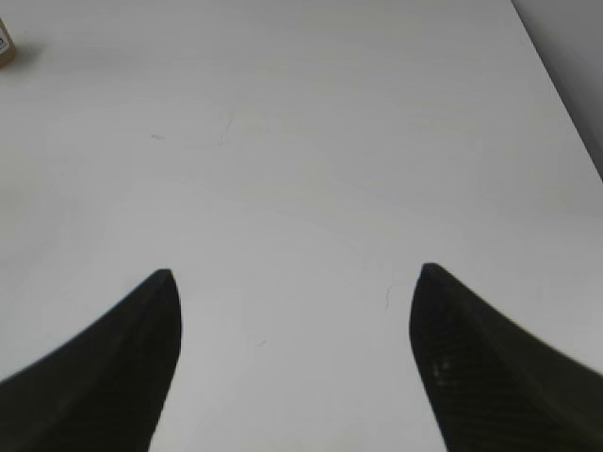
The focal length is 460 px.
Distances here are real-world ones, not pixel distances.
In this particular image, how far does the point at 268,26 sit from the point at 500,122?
281 millimetres

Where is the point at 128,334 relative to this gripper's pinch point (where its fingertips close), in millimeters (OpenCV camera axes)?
(-31, -2, -36)

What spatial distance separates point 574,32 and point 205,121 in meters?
0.401

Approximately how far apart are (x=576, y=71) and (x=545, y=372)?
1.726 feet

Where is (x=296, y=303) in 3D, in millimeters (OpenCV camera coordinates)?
(-5, 69, 337)

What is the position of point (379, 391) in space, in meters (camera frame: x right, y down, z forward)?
(0.049, 0.119, 0.302)

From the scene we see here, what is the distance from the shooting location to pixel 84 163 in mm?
415

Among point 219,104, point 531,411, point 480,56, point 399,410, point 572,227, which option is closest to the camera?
point 531,411

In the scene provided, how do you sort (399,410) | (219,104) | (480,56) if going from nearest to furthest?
(399,410), (219,104), (480,56)

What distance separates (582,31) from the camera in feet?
1.596

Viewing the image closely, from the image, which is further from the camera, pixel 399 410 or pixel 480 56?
pixel 480 56

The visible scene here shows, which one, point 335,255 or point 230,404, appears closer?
point 230,404

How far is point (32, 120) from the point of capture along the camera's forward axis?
17.58 inches

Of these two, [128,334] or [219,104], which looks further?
[219,104]

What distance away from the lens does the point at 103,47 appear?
0.516 meters

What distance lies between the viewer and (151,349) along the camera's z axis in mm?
97

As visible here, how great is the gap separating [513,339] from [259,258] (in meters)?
0.283

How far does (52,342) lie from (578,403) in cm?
33.5

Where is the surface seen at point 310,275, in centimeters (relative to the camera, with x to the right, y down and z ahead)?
(0.5, 5.1, 35.1)

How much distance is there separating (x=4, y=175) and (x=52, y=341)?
6.76 inches

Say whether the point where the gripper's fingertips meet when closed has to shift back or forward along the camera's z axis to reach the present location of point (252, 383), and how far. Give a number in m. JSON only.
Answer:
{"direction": "forward", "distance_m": 0.183}

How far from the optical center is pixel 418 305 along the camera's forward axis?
0.383 feet

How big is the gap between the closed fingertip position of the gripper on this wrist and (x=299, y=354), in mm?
208

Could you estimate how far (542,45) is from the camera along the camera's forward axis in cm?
54.9

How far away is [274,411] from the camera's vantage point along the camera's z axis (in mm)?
294

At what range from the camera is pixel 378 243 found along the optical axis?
368 millimetres

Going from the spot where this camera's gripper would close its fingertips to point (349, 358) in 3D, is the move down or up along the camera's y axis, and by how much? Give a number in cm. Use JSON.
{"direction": "down", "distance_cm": 7.6}
